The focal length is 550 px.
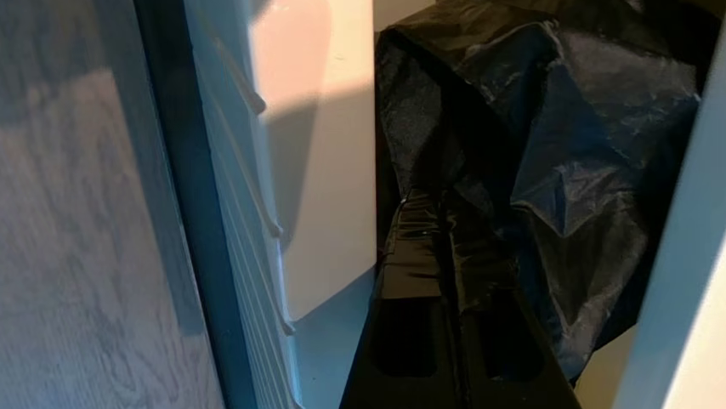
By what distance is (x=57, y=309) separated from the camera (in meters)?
0.528

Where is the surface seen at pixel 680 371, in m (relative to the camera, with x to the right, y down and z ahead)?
(0.094, 0.049, 0.154)

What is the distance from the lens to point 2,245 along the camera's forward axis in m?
0.486

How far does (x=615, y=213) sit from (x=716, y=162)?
27mm

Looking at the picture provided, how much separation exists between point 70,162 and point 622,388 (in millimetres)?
461

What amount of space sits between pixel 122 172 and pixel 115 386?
0.248 meters

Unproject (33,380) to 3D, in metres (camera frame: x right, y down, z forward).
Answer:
(-0.331, 0.177, 0.550)

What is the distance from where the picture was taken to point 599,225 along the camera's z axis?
147 millimetres

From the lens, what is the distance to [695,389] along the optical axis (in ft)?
0.535

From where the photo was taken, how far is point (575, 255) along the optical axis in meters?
0.146

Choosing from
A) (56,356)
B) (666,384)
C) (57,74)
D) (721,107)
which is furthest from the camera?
(56,356)

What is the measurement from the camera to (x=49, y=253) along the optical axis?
503 millimetres

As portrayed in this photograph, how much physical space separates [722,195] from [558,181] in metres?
0.039

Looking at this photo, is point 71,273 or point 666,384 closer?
point 666,384

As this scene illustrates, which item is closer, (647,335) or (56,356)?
(647,335)

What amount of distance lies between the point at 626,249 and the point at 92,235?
0.484 metres

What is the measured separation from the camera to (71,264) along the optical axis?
51.4 cm

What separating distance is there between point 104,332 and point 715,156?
567 mm

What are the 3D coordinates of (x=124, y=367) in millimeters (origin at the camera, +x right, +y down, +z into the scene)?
(-253, 174, 581)

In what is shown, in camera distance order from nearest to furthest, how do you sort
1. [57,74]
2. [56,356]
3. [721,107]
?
[721,107]
[57,74]
[56,356]

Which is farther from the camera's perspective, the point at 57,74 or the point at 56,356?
the point at 56,356

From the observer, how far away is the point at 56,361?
55.1 centimetres

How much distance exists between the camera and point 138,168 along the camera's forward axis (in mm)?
498
